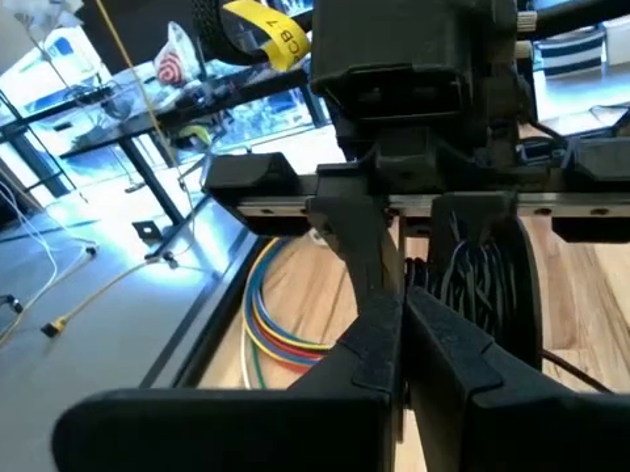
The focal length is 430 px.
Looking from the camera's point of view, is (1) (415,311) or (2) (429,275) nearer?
(1) (415,311)

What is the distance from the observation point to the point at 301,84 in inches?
72.56

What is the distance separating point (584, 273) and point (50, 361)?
2509 mm

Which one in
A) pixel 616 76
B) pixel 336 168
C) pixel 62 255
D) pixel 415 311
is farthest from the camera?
pixel 62 255

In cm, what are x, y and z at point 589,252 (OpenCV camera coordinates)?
(29.2, 1.7, 42.4)

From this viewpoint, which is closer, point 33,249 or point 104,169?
point 33,249

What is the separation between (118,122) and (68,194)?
2.46 meters

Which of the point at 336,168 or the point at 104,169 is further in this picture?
the point at 104,169

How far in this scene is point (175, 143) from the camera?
339.9cm

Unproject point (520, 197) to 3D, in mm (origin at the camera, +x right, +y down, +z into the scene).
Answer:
(82, -15, 162)

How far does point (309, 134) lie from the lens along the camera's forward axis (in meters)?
3.54

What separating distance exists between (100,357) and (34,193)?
9.386ft

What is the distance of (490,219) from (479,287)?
0.087 ft

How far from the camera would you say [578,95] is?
2.37m

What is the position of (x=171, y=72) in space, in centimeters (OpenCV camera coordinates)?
(-98.9, -113.4, 304.7)

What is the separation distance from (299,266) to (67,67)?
3.87 m

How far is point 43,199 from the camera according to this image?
14.305ft

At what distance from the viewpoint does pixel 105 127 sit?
8.171 ft

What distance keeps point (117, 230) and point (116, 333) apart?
144.2cm

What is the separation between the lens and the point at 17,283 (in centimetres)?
325.3

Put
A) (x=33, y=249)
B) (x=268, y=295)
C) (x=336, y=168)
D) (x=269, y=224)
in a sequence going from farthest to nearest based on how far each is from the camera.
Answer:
(x=33, y=249) → (x=268, y=295) → (x=269, y=224) → (x=336, y=168)

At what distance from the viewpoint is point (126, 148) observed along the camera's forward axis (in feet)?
8.87

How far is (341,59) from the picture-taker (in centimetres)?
13.5
